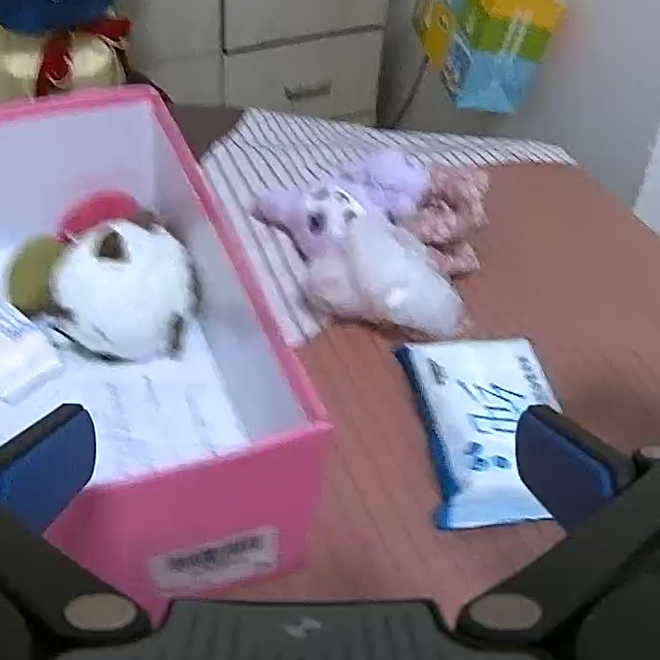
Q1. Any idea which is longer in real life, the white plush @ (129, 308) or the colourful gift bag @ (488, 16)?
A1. the colourful gift bag

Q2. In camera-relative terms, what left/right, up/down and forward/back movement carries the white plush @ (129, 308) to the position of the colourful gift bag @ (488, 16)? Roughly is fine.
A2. 34 cm to the right, 34 cm up and 51 cm forward

